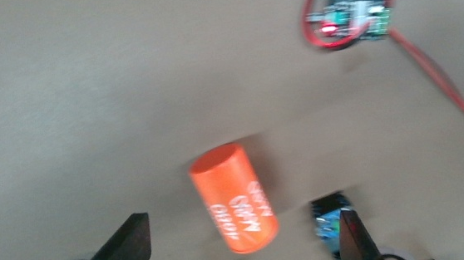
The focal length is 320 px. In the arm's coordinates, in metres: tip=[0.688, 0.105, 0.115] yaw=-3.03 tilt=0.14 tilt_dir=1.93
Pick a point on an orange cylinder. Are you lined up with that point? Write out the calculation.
Orange cylinder: pixel (223, 174)
Where the gripper would land: (250, 137)
Offset right in the image ≈ -0.021 m
Offset up in the image ≈ -0.016 m
Image right, in the arm's axes = (cos(yaw), sin(yaw)) = (cos(-3.03), sin(-3.03)) = (-0.994, -0.111)
Image up, in the arm's axes = (-sin(yaw), cos(yaw)) = (0.111, -0.994)
Move = offset right × image right + offset up × image up = -0.021 × (-0.994, -0.111) + (-0.016) × (0.111, -0.994) = (0.019, 0.018) m
Goal = tip + move = (0.688, 0.105) + (0.019, 0.018) = (0.707, 0.123) m
Distance to move = √(0.019² + 0.018²) = 0.026 m
Lined up (within 0.02 m)? 0.026 ≥ 0.02, so no
